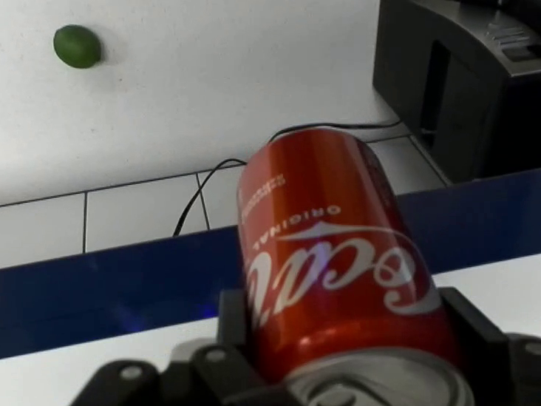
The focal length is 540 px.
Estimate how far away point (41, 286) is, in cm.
30.5
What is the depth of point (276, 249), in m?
0.15
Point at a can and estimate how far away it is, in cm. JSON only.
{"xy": [352, 333], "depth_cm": 12.4}
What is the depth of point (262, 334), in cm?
13.8
